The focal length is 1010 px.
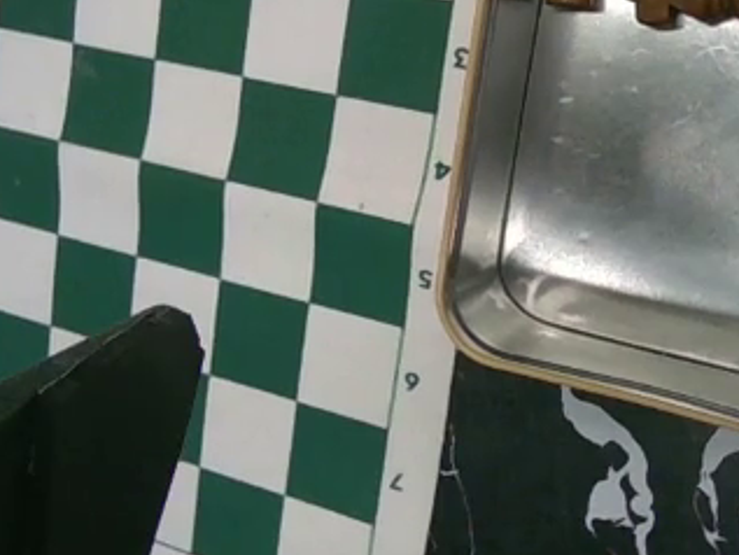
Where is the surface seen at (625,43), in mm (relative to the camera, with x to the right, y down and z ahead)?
(76, -70, 291)

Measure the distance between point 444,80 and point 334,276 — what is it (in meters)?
0.078

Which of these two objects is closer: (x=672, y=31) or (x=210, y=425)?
(x=672, y=31)

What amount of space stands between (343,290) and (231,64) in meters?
0.088

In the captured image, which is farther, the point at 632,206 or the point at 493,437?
the point at 493,437

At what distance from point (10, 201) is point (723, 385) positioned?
0.921 feet

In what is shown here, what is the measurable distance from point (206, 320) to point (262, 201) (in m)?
0.052

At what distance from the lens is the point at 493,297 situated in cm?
31.2

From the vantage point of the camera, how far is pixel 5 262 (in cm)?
42.2

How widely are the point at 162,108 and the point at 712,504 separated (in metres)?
0.233

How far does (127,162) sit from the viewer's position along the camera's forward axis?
38.5cm

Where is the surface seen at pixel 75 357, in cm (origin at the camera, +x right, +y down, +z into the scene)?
(-3.5, 0.9, 12.9)

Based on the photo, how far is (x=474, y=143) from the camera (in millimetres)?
277

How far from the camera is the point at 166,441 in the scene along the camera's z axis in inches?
5.80

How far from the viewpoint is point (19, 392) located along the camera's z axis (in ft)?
0.378

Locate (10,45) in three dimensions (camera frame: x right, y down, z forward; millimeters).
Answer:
(-134, -88, 400)

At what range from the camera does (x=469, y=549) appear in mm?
353

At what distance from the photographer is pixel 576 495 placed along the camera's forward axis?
0.331 m

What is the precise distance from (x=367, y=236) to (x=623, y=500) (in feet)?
0.398

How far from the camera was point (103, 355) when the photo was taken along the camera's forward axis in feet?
0.422

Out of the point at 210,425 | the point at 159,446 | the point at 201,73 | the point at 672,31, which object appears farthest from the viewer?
the point at 210,425

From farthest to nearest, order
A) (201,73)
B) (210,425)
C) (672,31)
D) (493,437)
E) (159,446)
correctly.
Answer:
(210,425) > (201,73) > (493,437) > (672,31) > (159,446)

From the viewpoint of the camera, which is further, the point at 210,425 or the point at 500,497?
the point at 210,425
